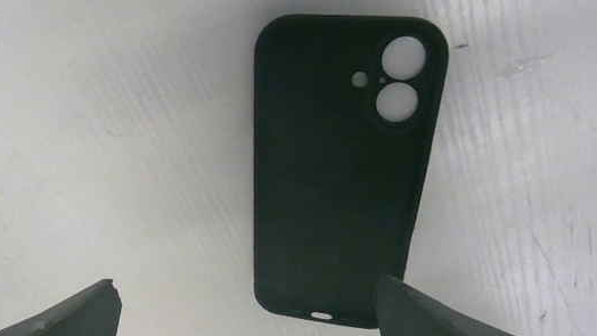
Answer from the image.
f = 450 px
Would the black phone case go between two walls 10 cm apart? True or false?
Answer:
True.
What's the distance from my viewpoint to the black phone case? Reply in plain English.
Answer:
The camera is separated from the black phone case by 20.2 cm.
